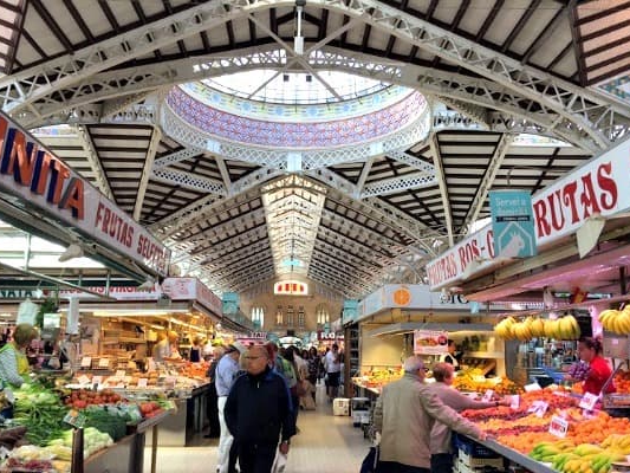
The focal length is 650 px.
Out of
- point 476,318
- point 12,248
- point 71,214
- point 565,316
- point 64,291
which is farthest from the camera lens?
point 476,318

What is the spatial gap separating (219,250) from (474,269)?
24.5 m

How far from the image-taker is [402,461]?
4.24 m

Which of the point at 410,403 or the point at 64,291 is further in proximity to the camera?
the point at 64,291

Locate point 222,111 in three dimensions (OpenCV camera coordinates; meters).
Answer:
(-2.63, -3.55, 18.42)

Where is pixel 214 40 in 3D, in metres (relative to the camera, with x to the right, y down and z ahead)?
(-1.83, -3.56, 11.75)

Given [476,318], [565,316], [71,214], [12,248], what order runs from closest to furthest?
[71,214] → [12,248] → [565,316] → [476,318]

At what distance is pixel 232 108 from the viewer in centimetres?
1889

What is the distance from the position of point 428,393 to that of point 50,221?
8.78 feet

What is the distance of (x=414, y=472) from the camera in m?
4.24

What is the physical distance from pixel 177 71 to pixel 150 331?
7347mm

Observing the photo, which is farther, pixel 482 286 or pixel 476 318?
pixel 476 318

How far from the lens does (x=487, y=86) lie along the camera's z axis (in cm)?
1176

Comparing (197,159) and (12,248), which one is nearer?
(12,248)

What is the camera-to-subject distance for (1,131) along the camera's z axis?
3.01 metres

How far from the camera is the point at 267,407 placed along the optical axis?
4568mm

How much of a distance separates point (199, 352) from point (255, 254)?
17.2 meters

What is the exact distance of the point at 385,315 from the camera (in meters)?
13.2

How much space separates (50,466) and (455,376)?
719 centimetres

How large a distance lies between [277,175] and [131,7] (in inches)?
387

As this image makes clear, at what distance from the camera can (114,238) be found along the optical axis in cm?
495

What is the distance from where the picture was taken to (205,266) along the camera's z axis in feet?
110

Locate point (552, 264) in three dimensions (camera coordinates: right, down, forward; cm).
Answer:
(209, 24, 574)
